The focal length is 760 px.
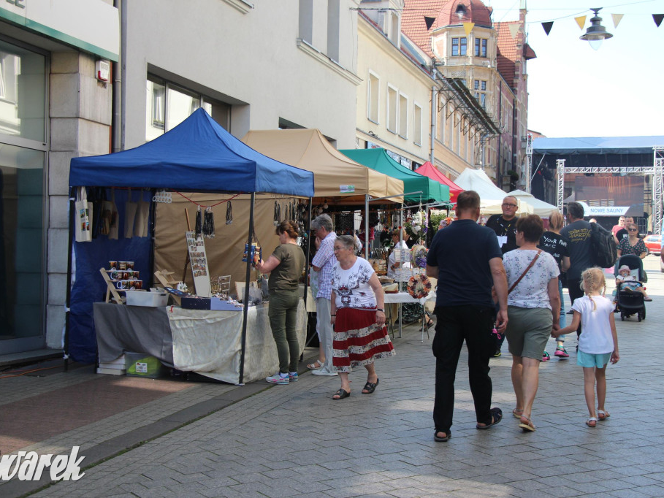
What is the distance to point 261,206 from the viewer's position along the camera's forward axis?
12390 mm

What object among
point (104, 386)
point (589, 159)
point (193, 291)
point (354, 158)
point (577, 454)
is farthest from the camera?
point (589, 159)

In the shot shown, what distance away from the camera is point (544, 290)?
6.00 m

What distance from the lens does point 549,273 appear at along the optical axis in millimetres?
5995

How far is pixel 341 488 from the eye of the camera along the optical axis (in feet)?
14.9

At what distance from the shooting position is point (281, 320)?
26.1 feet

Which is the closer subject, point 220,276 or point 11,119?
point 11,119

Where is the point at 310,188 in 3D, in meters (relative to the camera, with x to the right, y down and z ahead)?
(-0.26, -0.73, 9.10)

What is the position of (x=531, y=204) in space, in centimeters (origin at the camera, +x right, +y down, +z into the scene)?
(627, -141, 2386)

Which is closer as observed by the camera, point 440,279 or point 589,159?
point 440,279

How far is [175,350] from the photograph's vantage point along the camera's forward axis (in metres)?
7.85

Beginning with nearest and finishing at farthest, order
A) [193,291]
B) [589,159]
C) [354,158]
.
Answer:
[193,291], [354,158], [589,159]

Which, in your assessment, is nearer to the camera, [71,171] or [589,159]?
[71,171]

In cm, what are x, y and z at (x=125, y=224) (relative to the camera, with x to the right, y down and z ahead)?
(-247, -29, 912)

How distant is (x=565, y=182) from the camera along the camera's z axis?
6003 cm

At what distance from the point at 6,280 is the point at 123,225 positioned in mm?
1428

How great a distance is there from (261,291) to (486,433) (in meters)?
3.62

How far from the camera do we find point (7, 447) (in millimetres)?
5375

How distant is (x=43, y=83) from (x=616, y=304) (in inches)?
440

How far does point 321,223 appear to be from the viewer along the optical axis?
8416 mm

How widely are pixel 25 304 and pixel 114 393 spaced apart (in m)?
2.47

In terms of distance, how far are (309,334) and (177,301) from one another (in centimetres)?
302

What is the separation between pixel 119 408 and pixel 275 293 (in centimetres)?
204
